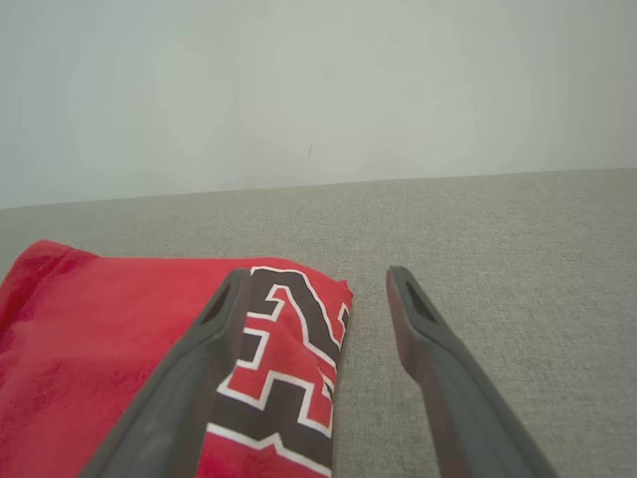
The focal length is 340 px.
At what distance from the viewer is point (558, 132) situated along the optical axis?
48.5 centimetres

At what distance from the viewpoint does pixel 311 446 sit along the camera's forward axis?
0.403 feet

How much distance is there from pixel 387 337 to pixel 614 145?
52.4cm

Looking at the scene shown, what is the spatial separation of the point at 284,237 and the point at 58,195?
2.000 ft

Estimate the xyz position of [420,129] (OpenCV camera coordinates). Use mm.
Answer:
(152, -162, 515)

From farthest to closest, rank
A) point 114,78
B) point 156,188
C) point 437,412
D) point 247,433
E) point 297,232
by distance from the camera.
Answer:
point 156,188
point 114,78
point 297,232
point 247,433
point 437,412

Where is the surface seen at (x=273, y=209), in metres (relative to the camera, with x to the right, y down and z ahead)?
(-0.046, -0.030, 0.353)

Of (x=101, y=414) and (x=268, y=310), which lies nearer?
(x=101, y=414)

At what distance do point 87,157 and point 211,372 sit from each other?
2.261ft

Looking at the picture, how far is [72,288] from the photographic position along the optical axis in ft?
0.633

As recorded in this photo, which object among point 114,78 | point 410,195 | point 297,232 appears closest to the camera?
point 297,232

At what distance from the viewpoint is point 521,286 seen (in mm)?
208

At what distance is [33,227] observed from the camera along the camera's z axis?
1.315 feet

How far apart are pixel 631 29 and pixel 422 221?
413 millimetres

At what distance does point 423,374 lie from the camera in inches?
3.01

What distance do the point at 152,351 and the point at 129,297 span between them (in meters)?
0.048

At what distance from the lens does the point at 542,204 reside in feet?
0.987

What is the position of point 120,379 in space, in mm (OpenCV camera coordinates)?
(-79, 56, 131)

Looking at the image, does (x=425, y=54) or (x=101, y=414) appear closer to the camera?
(x=101, y=414)

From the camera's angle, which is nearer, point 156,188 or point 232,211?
point 232,211

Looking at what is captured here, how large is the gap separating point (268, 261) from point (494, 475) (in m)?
0.158

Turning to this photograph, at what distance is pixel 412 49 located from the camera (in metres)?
0.470

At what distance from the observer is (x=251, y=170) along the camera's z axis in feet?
1.924
